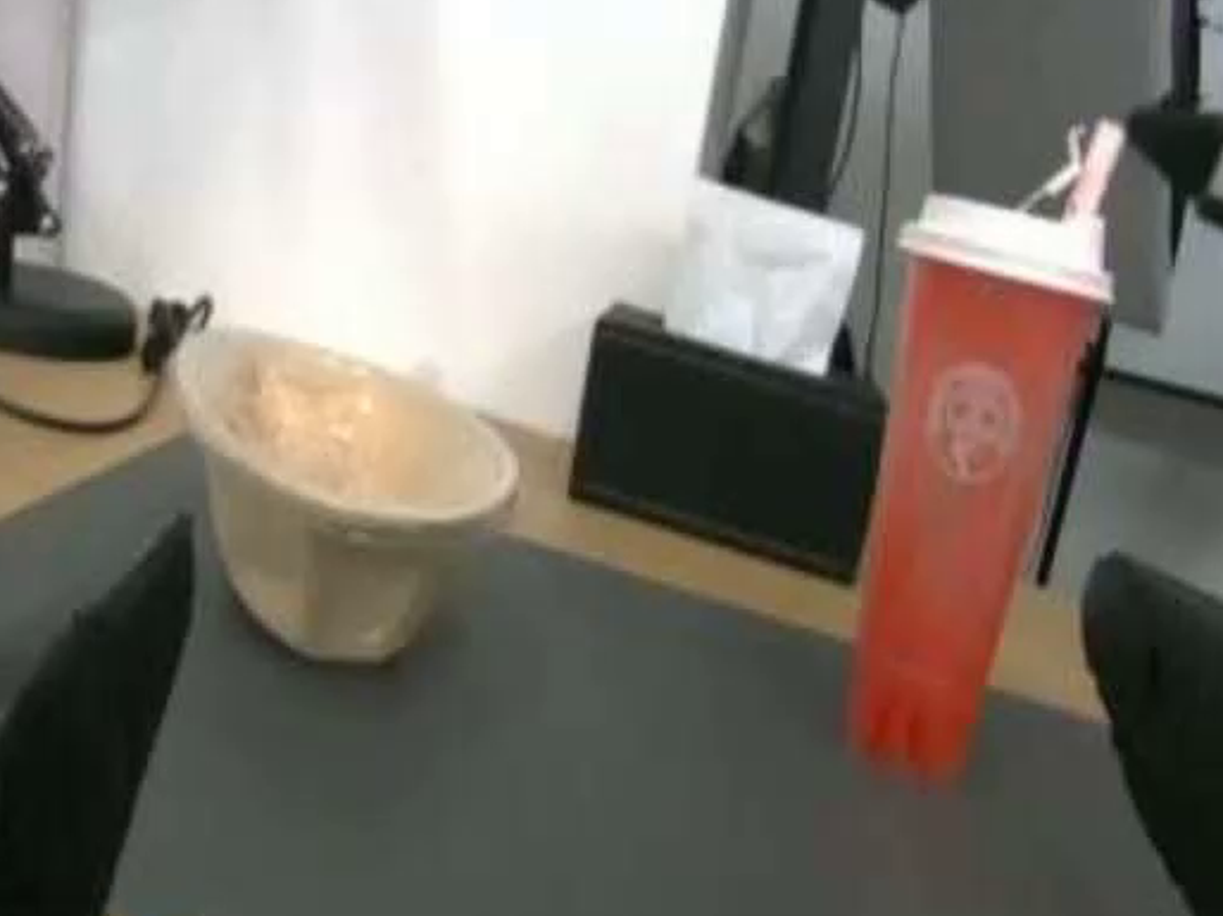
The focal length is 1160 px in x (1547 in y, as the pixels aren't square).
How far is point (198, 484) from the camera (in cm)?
63.1
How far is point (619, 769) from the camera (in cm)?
45.8
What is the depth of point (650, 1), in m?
0.884
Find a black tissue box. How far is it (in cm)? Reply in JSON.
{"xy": [717, 443], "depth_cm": 76.7}
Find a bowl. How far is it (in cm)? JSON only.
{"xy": [329, 538], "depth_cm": 43.2}
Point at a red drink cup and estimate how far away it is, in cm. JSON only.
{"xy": [1012, 289], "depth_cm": 46.4}
